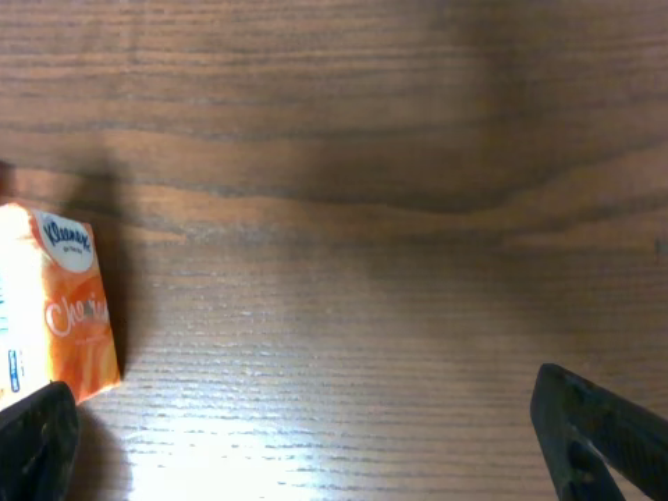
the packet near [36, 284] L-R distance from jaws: 8.9 cm left
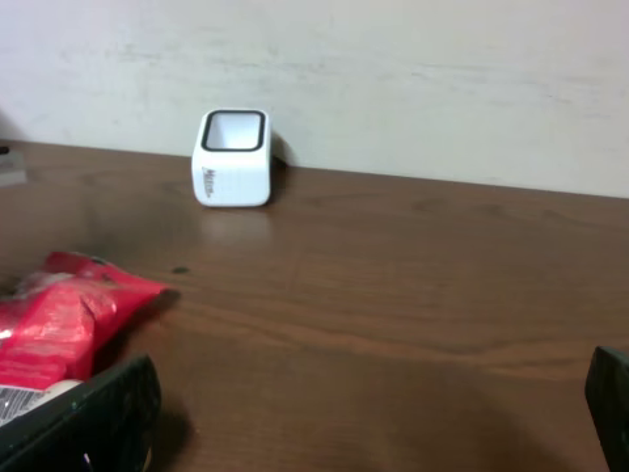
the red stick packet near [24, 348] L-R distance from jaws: 21.4 cm left
